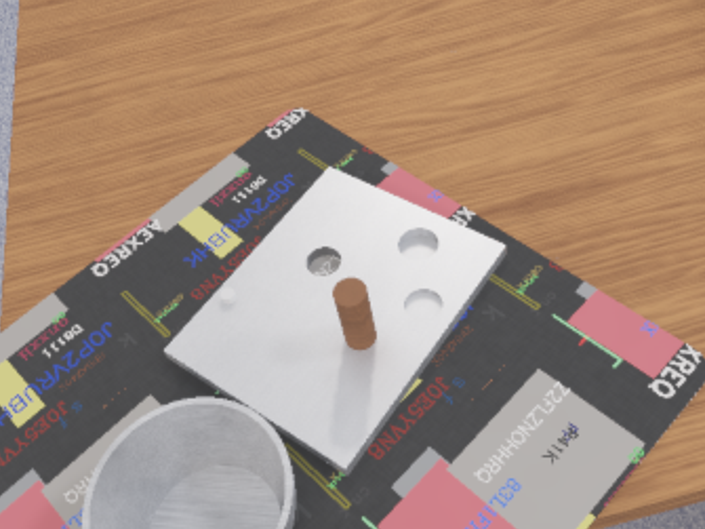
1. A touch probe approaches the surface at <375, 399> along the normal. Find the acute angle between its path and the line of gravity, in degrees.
approx. 0 deg
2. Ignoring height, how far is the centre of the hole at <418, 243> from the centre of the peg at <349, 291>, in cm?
approx. 9 cm
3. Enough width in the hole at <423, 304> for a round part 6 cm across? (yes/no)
no
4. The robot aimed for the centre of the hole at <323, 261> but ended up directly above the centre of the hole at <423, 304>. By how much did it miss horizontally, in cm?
approx. 9 cm
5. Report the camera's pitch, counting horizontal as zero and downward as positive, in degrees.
approx. 53 deg
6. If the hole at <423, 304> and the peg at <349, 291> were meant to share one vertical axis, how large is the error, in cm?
approx. 5 cm
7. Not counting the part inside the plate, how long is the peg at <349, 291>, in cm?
approx. 6 cm
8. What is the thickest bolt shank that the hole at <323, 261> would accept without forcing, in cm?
approx. 3 cm
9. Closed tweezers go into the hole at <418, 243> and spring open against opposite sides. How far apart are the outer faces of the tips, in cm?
approx. 3 cm
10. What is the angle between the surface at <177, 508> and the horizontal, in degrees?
approx. 0 deg
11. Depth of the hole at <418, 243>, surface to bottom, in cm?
approx. 1 cm
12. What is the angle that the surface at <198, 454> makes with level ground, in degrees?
approx. 71 deg
